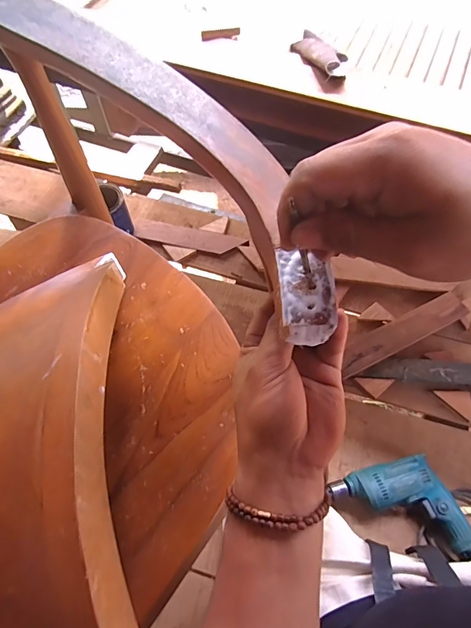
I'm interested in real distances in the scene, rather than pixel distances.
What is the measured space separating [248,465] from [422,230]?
18.0cm

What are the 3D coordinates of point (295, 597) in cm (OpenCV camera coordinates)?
(3.8, 18.0, 25.3)

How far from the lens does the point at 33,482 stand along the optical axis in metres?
0.267

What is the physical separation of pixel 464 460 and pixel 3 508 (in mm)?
820

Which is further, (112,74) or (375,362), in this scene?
(375,362)

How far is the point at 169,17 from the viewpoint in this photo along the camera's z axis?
2.214 feet

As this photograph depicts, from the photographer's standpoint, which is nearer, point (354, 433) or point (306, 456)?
point (306, 456)

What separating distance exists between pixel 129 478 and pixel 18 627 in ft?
0.450

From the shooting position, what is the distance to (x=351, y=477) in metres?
0.738

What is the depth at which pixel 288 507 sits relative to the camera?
260 mm

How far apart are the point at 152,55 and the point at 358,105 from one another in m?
0.319

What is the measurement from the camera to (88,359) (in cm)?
31.0

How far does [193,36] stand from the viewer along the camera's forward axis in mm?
627

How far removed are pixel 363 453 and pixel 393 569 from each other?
13.54 inches

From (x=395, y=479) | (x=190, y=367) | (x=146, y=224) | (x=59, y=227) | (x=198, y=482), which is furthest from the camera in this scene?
(x=146, y=224)

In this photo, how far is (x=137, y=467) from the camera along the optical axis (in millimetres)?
385

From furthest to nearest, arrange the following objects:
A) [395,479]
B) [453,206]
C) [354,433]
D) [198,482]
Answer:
[354,433], [395,479], [198,482], [453,206]

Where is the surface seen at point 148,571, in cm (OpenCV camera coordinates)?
(-7.6, 22.4, 34.6)

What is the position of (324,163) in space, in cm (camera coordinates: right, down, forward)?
(4.2, -7.1, 18.8)

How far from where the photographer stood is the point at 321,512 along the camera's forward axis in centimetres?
26.3

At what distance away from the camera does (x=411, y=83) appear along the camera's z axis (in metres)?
0.591

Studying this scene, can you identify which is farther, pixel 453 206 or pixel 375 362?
pixel 375 362

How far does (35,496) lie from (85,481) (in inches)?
1.32
